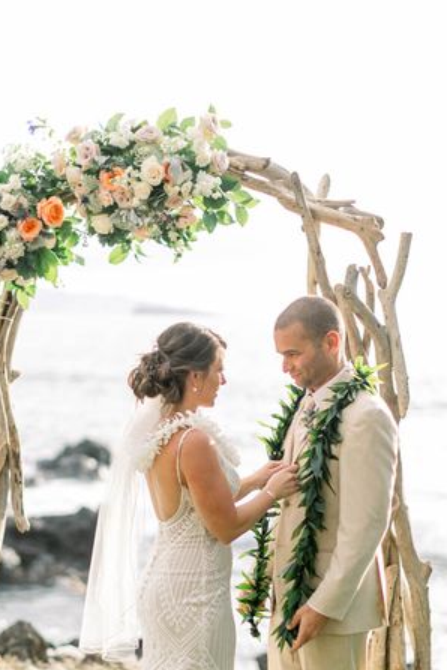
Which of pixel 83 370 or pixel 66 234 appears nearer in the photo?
pixel 66 234

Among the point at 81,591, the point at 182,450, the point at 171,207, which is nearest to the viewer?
the point at 182,450

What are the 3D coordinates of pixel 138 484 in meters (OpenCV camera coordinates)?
(-0.31, 0.55, 4.70)

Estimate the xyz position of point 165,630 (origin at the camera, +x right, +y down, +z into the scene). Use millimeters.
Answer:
(-202, 1039, 4479)

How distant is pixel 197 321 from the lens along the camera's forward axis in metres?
4.54

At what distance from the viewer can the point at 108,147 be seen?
5105 millimetres

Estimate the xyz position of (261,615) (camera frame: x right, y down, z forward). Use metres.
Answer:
(0.15, 1.08, 4.94)

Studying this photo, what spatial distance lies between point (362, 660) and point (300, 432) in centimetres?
85

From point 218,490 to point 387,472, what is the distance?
577 millimetres

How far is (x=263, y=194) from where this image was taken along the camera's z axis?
5.36 metres

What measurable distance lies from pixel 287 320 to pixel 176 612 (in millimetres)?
1093

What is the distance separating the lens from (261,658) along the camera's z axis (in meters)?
11.5

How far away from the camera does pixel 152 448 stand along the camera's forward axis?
14.5ft

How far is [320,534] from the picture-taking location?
4.50 meters

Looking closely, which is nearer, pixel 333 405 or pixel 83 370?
pixel 333 405

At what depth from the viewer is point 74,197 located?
525 cm

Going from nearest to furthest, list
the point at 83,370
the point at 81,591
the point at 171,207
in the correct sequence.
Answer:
1. the point at 171,207
2. the point at 81,591
3. the point at 83,370

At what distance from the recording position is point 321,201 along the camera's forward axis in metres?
5.24

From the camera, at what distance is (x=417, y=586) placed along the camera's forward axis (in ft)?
16.6

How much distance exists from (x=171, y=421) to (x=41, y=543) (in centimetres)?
1313

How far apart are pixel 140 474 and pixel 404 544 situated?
114 cm

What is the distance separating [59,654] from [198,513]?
22.1ft

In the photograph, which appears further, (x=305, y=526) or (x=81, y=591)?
(x=81, y=591)
